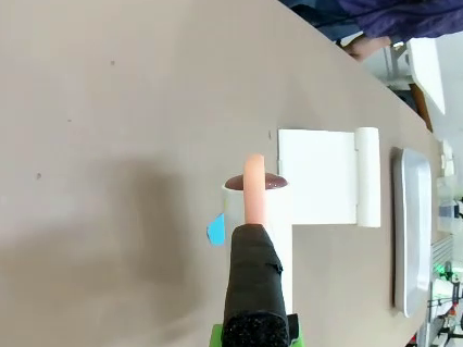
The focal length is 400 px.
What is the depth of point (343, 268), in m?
0.56
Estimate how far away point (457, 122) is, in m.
3.60
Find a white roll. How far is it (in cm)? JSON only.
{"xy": [365, 136], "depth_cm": 40.3}
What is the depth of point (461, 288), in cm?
195.7
